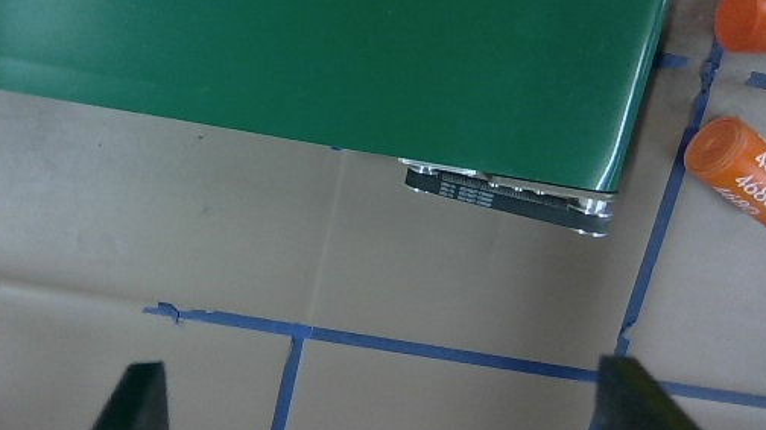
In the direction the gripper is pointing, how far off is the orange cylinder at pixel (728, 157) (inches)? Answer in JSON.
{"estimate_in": 11.5}
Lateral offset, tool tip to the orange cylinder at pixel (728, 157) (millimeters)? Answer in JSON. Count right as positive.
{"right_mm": 247}
